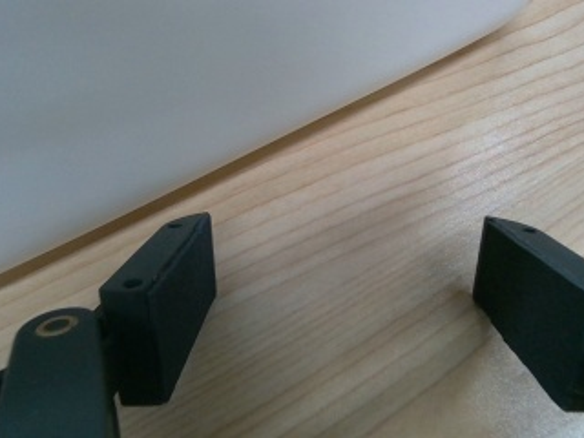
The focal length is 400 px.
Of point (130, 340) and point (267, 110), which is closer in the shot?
point (130, 340)

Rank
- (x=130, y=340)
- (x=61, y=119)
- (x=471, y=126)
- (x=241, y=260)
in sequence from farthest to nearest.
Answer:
(x=471, y=126) > (x=241, y=260) > (x=61, y=119) > (x=130, y=340)

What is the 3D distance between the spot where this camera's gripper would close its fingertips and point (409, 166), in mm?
33

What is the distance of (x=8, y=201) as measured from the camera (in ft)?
0.30

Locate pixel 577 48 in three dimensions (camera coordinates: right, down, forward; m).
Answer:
(0.111, -0.066, 0.148)

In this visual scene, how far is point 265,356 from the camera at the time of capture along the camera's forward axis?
0.10 meters

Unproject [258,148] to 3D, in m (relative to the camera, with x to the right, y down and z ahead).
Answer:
(-0.011, -0.023, 0.127)

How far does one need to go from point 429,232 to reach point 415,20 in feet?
0.20

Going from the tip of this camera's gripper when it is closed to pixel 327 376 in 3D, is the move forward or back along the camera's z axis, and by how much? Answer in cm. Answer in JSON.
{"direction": "back", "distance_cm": 2.0}

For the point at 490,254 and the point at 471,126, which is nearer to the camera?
the point at 490,254

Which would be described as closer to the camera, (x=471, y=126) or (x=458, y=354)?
(x=458, y=354)

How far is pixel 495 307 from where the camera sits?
8.8 centimetres

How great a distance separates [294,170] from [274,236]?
23 millimetres

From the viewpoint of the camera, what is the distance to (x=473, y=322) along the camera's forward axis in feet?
0.32

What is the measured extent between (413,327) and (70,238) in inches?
3.62

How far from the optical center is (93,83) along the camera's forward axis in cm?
8.5

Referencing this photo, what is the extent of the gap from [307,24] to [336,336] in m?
0.08

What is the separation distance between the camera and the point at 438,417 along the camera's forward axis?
8.8 cm

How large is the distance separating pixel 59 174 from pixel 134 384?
2.13 inches

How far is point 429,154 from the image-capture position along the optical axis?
0.12 m

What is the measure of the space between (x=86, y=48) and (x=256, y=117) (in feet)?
0.14

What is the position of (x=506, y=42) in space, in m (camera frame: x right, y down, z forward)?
(0.084, -0.069, 0.150)

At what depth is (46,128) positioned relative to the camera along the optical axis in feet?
0.28

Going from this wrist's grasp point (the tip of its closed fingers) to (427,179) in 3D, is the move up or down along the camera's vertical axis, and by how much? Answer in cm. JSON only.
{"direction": "up", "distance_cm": 1.8}

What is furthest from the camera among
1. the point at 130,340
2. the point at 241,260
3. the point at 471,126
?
the point at 471,126

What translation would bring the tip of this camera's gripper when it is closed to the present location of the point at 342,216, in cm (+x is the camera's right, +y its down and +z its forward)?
(0.0, -0.7, 0.2)

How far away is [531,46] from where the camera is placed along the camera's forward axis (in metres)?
0.15
